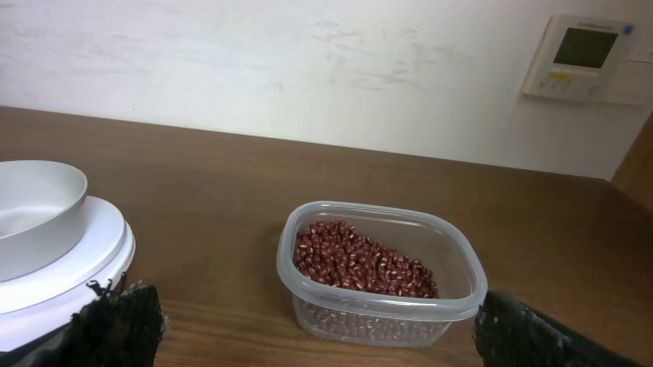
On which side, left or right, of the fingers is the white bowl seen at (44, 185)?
left

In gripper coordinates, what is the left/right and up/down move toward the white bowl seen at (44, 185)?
left by 261 millimeters, down by 57 millimeters

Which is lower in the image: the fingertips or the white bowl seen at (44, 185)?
the fingertips

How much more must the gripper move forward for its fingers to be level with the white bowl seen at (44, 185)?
approximately 203 millimeters

